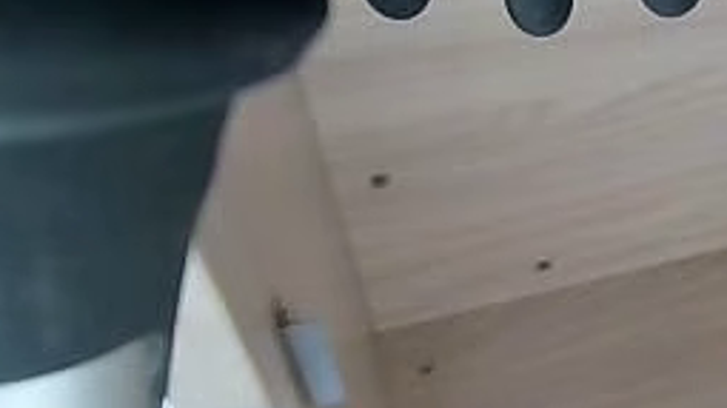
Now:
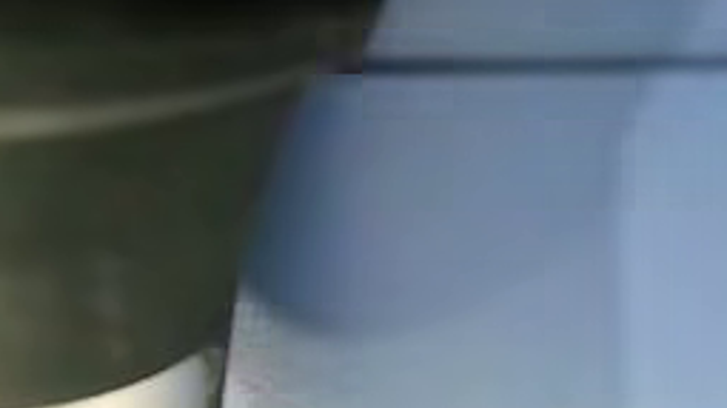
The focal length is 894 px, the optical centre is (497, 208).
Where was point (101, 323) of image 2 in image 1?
on the gripper
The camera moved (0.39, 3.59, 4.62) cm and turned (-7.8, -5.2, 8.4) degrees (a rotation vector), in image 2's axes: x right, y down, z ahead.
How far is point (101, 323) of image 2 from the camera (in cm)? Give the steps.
Match in image 1: it moves with the camera, so can't triangulate
Depth by eye ≈ 6.8 cm
